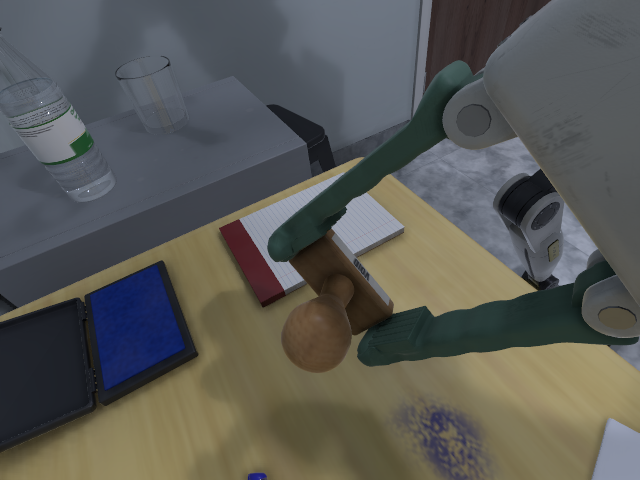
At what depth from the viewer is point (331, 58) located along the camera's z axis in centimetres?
131.4

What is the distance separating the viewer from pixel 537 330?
13.6 centimetres

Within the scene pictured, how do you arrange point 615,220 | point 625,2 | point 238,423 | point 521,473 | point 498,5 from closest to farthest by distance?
point 625,2 < point 615,220 < point 521,473 < point 238,423 < point 498,5

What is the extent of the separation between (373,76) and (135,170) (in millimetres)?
1176

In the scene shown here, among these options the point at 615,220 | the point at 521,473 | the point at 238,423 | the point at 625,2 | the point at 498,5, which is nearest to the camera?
the point at 625,2

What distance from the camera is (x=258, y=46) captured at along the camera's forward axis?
3.812 ft

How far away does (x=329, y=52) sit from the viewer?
51.01 inches

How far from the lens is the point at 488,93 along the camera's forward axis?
9.3 centimetres

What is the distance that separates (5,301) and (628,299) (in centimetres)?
60.1

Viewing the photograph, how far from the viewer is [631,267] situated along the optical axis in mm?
94

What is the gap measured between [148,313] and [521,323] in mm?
273

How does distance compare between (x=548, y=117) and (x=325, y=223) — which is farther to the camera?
(x=325, y=223)

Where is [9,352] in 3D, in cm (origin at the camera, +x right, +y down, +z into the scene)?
(-24.4, 8.8, 28.9)

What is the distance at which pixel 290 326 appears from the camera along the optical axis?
0.158 metres

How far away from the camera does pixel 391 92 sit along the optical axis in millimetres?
1547

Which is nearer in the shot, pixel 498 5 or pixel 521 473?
pixel 521 473

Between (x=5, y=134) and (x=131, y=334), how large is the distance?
0.699 m

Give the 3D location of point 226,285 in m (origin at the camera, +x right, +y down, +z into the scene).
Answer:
(-0.083, 0.041, 0.328)

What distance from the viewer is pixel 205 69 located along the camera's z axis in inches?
44.27

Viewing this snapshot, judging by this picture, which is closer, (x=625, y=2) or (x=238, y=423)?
(x=625, y=2)

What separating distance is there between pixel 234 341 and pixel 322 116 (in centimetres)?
128.8

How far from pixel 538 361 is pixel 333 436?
149 millimetres

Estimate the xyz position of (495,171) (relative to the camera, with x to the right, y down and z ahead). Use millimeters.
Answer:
(732, -286, 1537)
